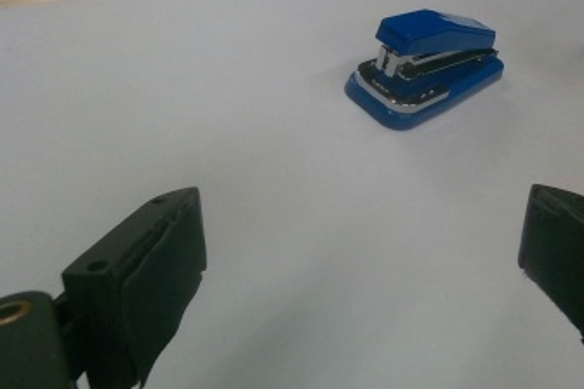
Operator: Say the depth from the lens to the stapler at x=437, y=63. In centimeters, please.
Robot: The stapler at x=437, y=63 sits about 25.2 centimeters away.
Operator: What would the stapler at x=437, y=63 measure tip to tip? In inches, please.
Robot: It's 4.1 inches long.
